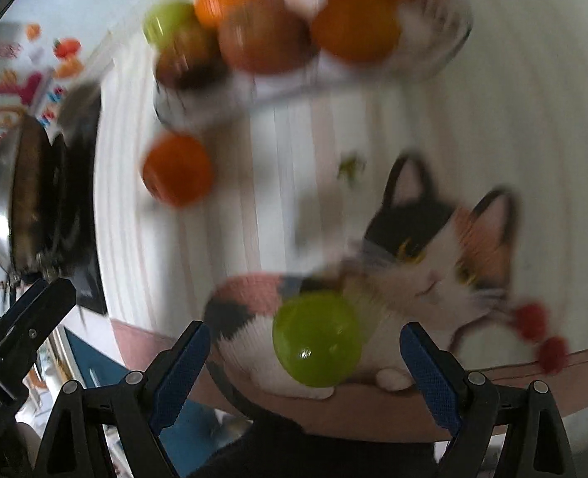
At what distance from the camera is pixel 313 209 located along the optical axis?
19.3 centimetres

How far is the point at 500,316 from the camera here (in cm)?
13.9

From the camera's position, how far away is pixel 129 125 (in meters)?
0.29

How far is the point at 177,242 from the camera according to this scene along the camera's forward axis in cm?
25.8

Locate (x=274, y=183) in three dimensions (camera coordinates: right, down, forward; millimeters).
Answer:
(-16, -45, 204)

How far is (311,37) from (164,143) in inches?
5.54

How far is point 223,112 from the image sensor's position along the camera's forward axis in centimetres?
20.3

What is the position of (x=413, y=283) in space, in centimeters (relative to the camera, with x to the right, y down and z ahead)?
(8.5, 3.1, 16.7)

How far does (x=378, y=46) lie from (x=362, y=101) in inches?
2.10

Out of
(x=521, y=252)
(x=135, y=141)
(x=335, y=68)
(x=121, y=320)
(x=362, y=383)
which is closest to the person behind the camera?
(x=521, y=252)

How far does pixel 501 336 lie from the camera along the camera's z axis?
138mm

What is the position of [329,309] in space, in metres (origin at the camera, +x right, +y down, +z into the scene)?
(0.022, 0.044, 0.156)

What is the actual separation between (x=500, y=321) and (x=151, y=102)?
1.444 ft

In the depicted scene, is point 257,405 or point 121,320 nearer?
point 257,405

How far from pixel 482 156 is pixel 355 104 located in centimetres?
10.1

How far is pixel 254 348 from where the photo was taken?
0.750 ft

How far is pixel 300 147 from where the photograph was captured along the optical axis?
19.2 centimetres

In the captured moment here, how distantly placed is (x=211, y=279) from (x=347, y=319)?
14.5 cm

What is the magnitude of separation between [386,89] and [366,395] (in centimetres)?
24.9

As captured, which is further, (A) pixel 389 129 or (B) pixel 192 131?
(B) pixel 192 131

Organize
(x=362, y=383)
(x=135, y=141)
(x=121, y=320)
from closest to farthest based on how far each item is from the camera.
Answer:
(x=362, y=383)
(x=135, y=141)
(x=121, y=320)

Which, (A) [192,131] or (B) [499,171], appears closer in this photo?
(B) [499,171]

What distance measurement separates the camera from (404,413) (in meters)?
0.17
